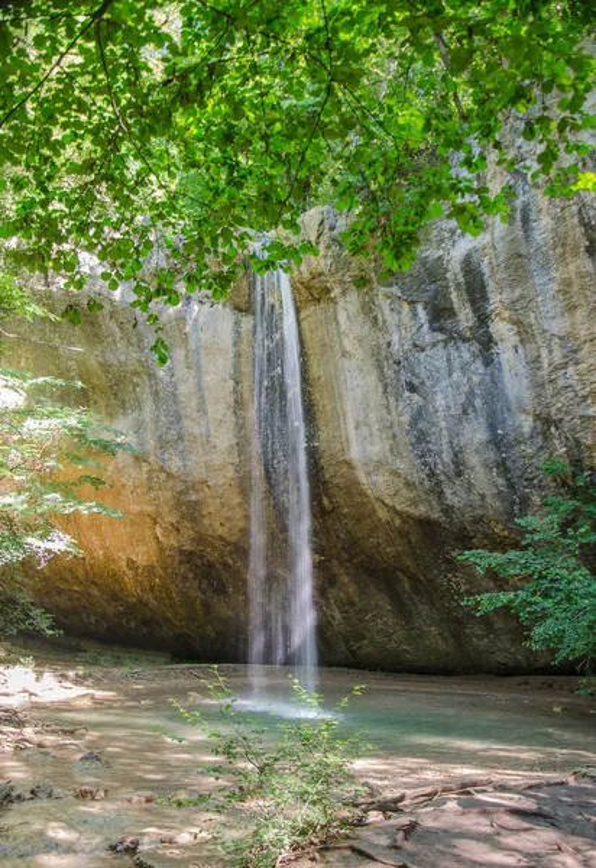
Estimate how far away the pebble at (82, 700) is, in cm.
900.0
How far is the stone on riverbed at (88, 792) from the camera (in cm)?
425.4
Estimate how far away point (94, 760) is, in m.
5.172
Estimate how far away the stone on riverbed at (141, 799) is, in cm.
423.4
